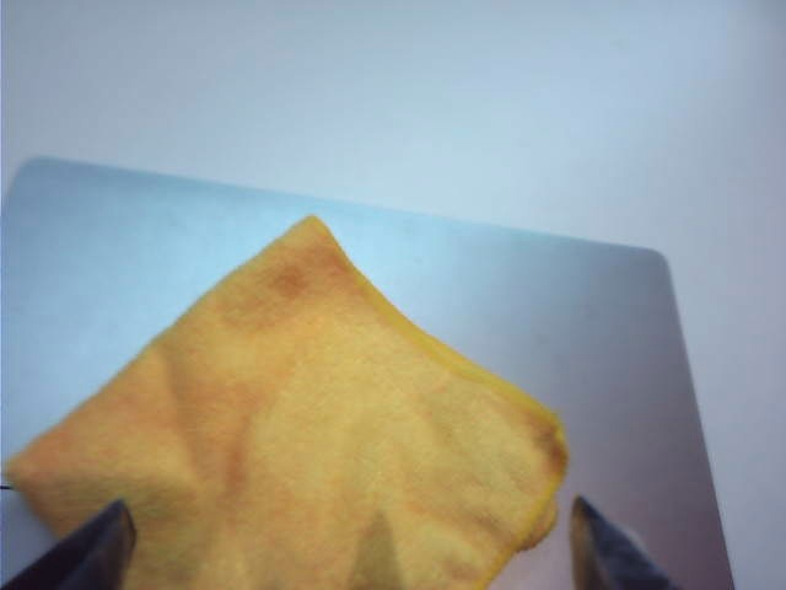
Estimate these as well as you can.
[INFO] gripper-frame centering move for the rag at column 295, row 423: left 3 centimeters; down 6 centimeters
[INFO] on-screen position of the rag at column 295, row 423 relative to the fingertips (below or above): above
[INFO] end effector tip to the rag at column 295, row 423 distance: 11 centimeters
